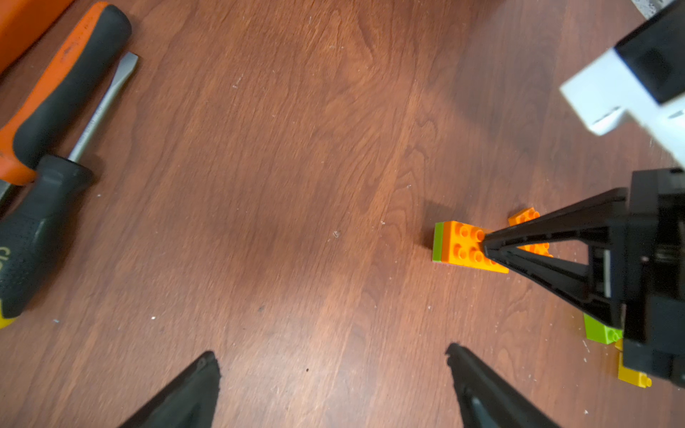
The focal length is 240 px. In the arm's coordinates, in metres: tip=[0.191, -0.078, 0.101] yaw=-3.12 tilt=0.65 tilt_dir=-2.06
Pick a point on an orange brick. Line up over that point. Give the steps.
Orange brick: at (462, 237)
Spot straight below the gripper: (294, 302)
Offset right in the image ≈ 0.132 m
Offset up in the image ≈ 0.046 m
Image right, in the arm's axes = (cos(yaw), sin(yaw)) = (cos(-3.12), sin(-3.12)) = (-1.000, -0.022)
Image up, in the arm's axes = (-sin(yaw), cos(yaw)) = (0.022, -1.000)
Move = offset right * image right + offset up * image up = 0.132 * (-1.000, -0.022) + 0.046 * (0.022, -1.000) = (-0.131, -0.049) m
New position = tip + move = (0.191, -0.078) + (-0.131, -0.049) = (0.060, -0.127) m
Length of the move = sqrt((-0.131)^2 + (-0.049)^2) = 0.140 m
Already lined up (within 0.02 m)? 0.140 >= 0.02, so no
